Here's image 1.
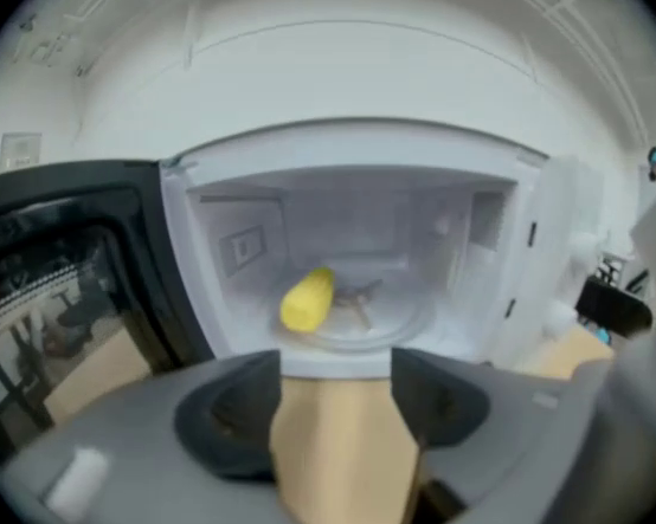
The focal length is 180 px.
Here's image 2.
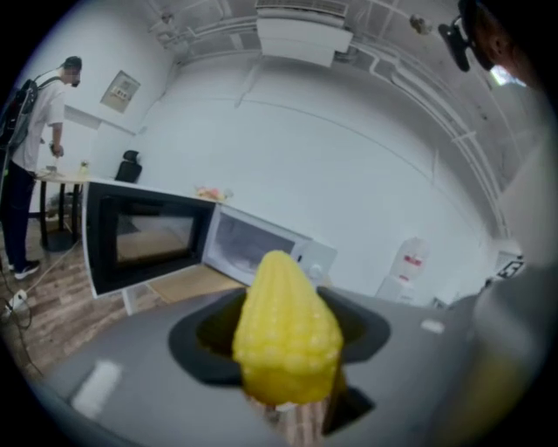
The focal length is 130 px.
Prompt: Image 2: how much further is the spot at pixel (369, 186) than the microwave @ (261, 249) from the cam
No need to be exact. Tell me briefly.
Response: The gap is 446 millimetres.

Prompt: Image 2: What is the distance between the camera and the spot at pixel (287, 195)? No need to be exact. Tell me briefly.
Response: That's 1193 millimetres.

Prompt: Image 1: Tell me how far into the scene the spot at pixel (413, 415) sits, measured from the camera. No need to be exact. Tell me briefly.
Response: Around 60 millimetres.

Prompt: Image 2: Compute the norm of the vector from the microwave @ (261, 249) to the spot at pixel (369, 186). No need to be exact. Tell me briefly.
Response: ~1201 millimetres

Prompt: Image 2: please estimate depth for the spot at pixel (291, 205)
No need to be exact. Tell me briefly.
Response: 1194 millimetres from the camera.

